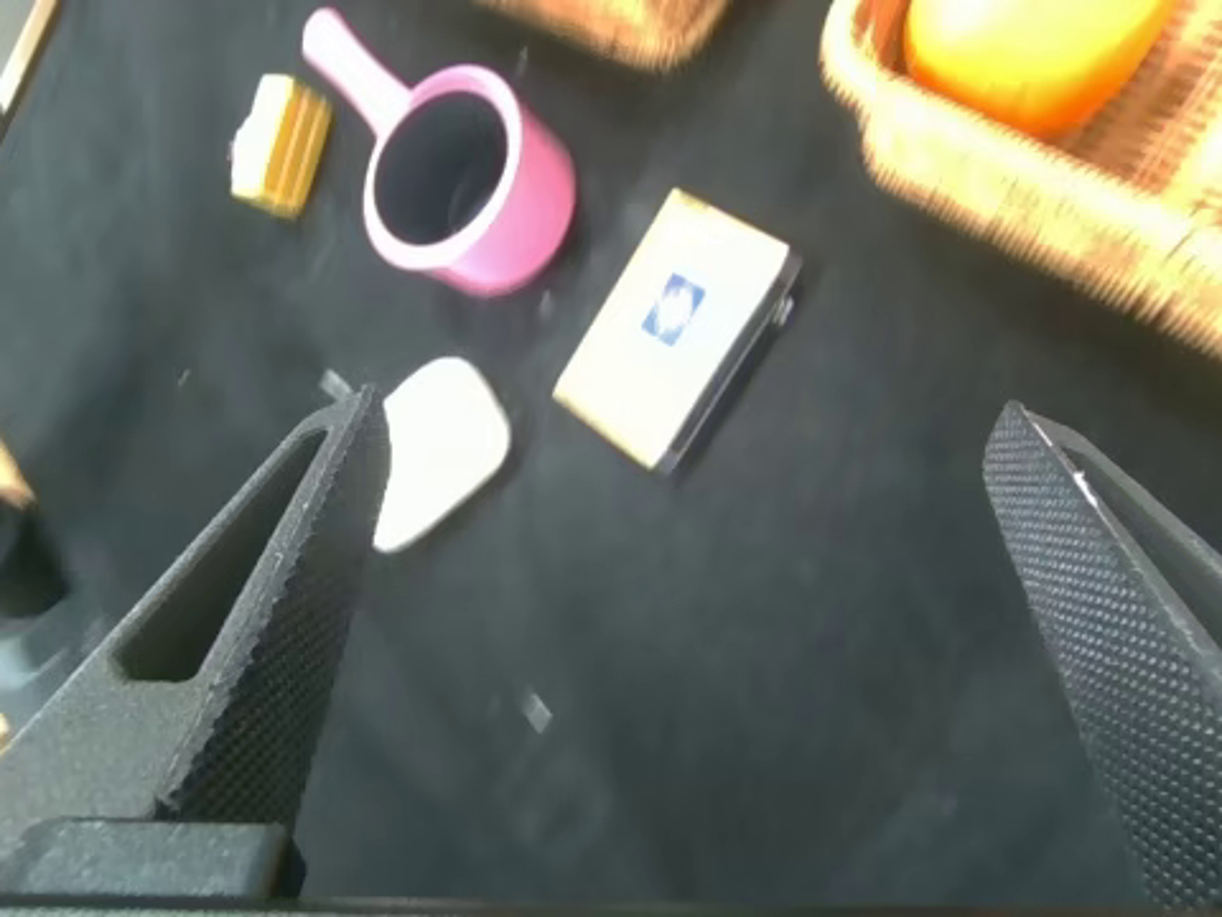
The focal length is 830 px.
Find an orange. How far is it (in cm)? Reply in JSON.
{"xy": [1029, 59], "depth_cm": 24.8}
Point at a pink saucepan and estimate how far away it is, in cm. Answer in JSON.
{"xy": [469, 179], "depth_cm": 42.5}
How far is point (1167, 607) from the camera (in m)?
0.084
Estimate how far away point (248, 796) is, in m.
0.080
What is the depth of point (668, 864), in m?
0.327
